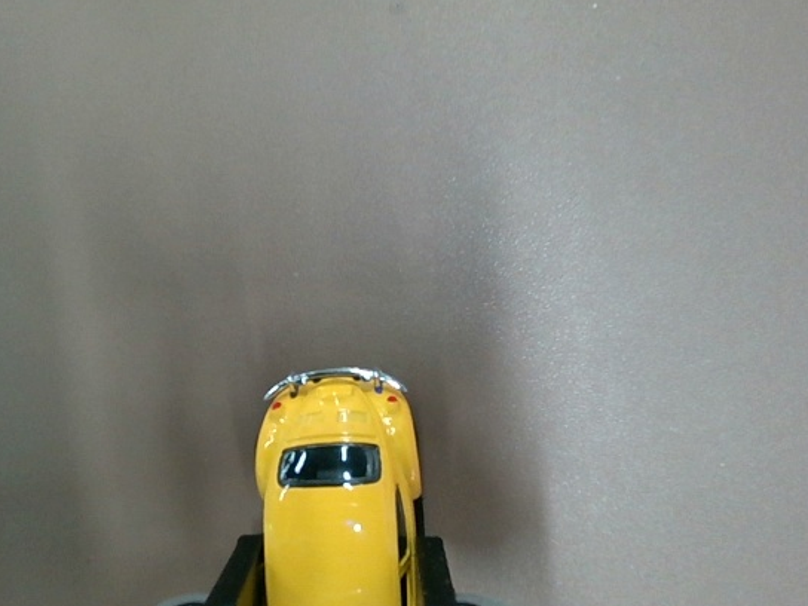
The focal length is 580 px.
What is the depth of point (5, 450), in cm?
18.2
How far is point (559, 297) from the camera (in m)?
0.163
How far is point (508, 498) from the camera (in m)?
0.167
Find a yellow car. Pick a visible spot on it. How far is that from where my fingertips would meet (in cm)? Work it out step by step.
Where the fingertips would meet: at (339, 567), depth: about 16.4 cm
Yellow car: at (336, 447), depth: about 14.7 cm
Forward = object depth - fingertip depth = 14.7 - 16.4 = -1.7 cm
Right of the fingertips: about 0.0 cm
Down from the fingertips: about -3.7 cm
Distance = sqrt(forward^2 + right^2 + down^2) = sqrt((-1.7)^2 + 0.0^2 + (-3.7)^2) = 4.1 cm
